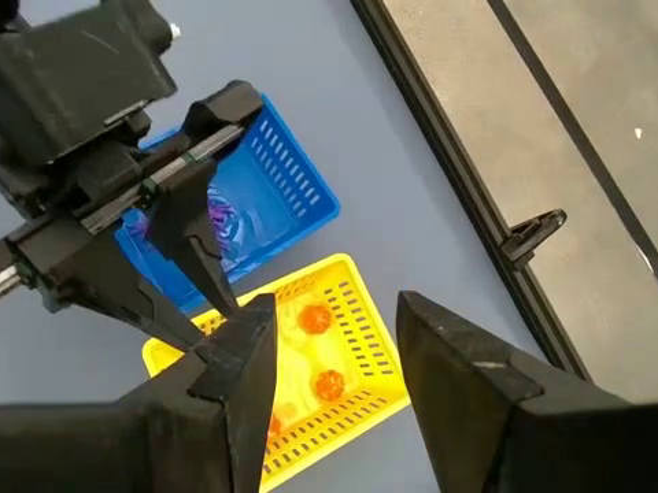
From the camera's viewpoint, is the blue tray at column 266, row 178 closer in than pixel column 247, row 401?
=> no
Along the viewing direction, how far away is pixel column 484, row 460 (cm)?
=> It's about 6.9 centimeters away.
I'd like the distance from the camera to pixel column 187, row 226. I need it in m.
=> Maybe 0.194 meters.
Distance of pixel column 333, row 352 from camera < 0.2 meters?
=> no
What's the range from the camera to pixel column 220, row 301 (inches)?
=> It's about 8.1 inches away.
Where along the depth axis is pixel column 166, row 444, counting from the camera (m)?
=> Maybe 0.039 meters.
